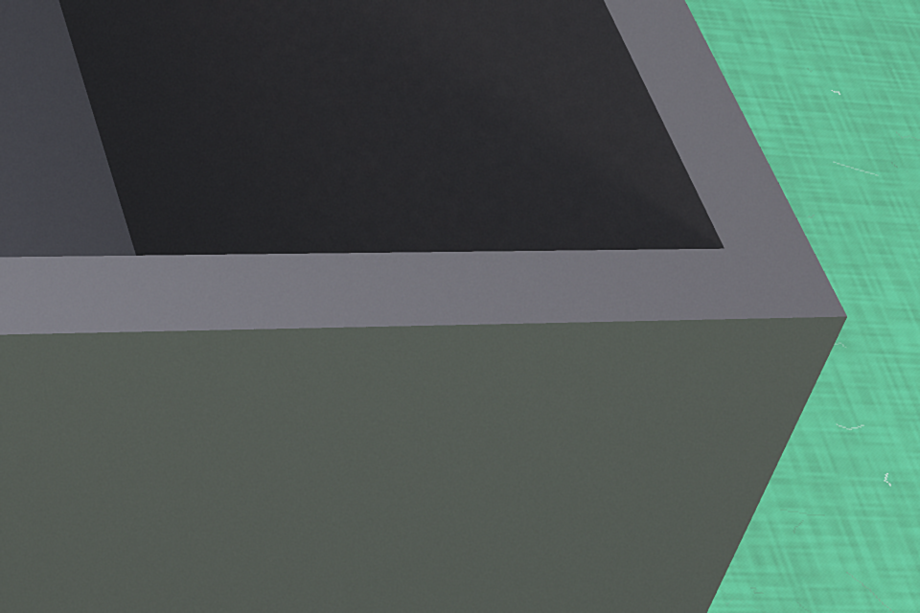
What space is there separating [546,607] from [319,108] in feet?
0.425

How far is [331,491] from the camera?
33.9 cm

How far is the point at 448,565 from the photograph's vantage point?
1.165 feet

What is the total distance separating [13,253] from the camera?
56.1cm

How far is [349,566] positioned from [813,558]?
22.6 centimetres

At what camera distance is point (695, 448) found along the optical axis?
1.157 ft

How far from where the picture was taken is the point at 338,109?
1.525 ft

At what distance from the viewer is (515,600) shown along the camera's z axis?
1.194 feet

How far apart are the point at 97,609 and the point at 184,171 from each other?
206 millimetres

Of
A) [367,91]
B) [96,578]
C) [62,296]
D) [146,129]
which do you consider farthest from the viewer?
[146,129]

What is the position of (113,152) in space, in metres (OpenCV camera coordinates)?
(-0.066, -0.029, 0.582)

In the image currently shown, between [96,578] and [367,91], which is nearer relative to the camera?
[96,578]

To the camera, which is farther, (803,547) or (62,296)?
(803,547)

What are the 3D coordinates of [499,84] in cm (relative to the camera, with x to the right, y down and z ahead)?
(0.5, -3.0, 40.6)

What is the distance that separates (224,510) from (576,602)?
52 mm

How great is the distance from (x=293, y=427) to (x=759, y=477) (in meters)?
0.062

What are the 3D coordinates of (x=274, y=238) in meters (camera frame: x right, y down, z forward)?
(-0.030, -0.011, 0.494)

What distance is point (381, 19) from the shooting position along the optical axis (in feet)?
1.466

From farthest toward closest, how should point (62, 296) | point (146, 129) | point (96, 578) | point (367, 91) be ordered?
point (146, 129) → point (367, 91) → point (96, 578) → point (62, 296)

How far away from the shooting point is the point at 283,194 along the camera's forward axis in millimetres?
490

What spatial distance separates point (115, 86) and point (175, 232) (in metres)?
0.048

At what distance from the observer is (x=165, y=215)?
0.551 metres

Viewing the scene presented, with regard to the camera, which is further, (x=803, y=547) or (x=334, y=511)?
(x=803, y=547)
